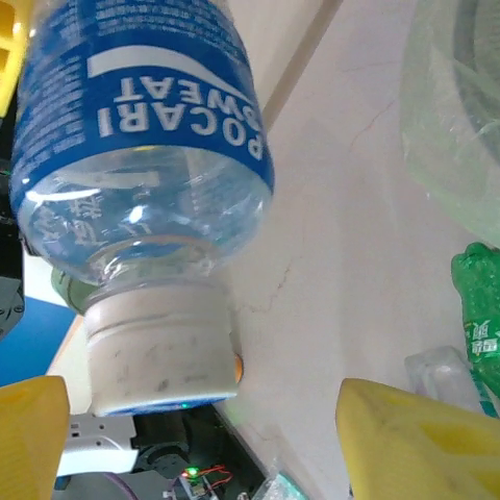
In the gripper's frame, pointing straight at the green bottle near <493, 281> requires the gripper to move down.
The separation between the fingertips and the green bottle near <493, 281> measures 339 millimeters.
